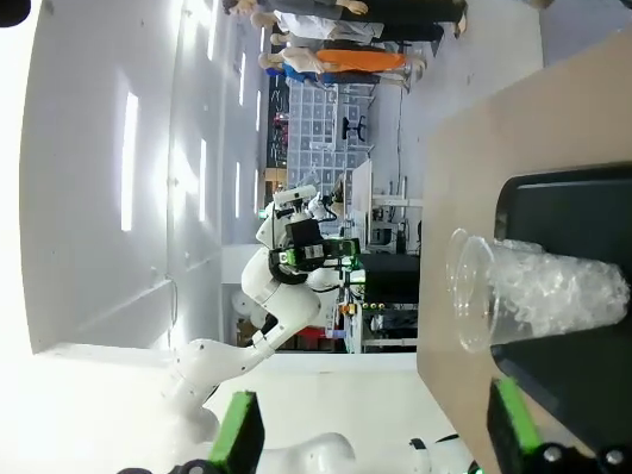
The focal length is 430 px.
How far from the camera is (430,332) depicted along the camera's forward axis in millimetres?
916

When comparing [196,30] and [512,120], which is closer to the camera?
[512,120]

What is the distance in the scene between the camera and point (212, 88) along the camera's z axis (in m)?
4.527

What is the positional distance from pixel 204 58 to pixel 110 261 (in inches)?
97.24

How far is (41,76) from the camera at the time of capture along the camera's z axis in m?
1.978

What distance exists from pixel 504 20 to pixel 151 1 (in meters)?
2.681

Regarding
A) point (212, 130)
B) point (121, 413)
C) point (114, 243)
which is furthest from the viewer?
point (212, 130)

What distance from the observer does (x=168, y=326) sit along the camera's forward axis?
148.06 inches

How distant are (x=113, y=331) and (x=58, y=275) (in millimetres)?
713

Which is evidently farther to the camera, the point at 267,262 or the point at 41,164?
the point at 41,164

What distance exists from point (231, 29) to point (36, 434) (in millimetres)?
4756

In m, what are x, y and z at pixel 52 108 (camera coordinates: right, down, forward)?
(-1.525, -0.759, 2.129)

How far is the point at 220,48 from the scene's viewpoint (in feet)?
15.035

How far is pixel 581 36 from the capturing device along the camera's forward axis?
1519 millimetres

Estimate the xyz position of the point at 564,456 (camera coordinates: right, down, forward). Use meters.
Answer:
(0.063, 0.055, 0.087)

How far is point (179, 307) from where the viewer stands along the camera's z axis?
13.069 feet

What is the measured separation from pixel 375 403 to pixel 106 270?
211.1cm

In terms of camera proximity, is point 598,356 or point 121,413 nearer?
point 598,356

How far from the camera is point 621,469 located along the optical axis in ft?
0.245

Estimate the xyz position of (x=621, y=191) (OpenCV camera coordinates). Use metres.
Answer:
(0.266, -0.044, 0.312)

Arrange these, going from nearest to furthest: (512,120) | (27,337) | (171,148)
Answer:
(512,120)
(27,337)
(171,148)

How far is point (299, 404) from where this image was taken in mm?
1558

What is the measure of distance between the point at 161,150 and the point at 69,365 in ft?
7.889
